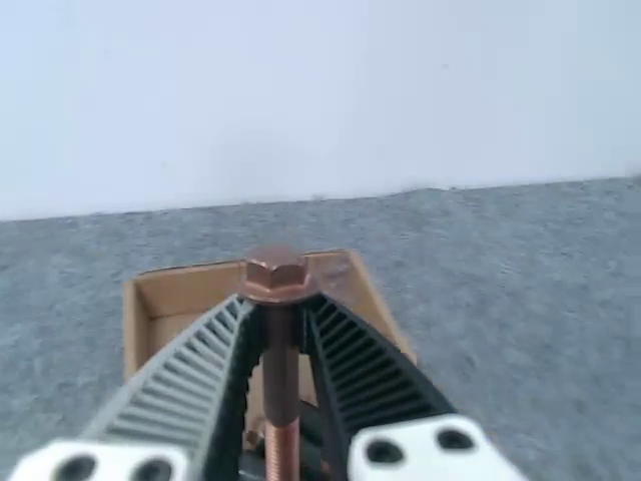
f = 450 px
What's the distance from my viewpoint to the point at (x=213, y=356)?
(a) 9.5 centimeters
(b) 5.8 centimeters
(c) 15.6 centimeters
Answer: a
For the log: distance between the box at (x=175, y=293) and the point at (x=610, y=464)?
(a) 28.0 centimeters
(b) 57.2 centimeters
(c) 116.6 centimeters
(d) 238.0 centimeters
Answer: a
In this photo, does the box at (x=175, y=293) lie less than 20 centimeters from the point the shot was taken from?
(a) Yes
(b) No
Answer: b
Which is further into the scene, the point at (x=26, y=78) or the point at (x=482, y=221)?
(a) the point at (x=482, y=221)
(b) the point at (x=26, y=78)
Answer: a
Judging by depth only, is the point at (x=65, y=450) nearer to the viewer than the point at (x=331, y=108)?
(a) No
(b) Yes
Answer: b
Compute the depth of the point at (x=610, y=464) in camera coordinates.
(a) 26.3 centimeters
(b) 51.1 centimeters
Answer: a
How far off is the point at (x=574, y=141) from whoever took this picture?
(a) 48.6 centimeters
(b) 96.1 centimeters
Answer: a
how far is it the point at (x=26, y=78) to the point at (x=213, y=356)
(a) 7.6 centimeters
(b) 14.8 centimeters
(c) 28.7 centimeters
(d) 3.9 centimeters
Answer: c
